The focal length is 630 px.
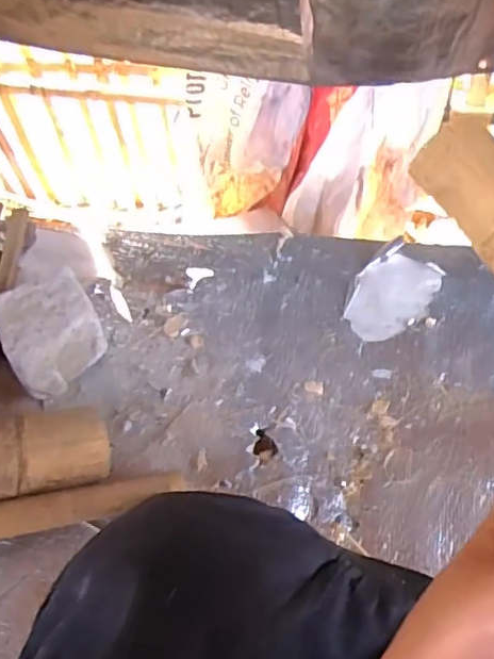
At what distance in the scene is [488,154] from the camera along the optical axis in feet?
1.318

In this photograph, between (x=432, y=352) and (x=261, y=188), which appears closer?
(x=432, y=352)

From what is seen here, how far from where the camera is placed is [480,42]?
1148 millimetres

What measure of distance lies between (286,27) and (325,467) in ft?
2.475

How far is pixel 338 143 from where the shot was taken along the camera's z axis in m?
1.321

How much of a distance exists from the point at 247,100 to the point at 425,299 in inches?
27.72

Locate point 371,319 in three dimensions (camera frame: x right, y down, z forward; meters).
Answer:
(0.164, -0.012, 0.834)

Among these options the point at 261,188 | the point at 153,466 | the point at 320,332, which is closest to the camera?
the point at 153,466

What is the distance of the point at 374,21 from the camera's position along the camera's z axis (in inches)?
42.79

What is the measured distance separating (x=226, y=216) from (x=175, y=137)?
0.868 ft

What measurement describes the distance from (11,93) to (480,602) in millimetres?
1665

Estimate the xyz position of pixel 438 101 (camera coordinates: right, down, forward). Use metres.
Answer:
(0.380, -0.450, 1.286)

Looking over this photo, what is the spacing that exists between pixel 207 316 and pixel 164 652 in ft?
1.597

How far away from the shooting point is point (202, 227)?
5.001 ft

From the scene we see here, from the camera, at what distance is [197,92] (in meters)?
1.365

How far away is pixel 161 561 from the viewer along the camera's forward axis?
480 millimetres

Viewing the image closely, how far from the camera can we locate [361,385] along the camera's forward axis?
77.2 centimetres

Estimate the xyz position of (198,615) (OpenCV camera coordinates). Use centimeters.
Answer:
(-3.6, 21.2, 45.6)

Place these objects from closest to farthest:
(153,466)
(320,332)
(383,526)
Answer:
(383,526)
(153,466)
(320,332)

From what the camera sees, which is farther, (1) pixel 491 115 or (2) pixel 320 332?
(1) pixel 491 115

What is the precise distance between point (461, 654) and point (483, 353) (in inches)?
19.61

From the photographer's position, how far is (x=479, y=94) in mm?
1350

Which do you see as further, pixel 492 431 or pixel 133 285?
pixel 133 285
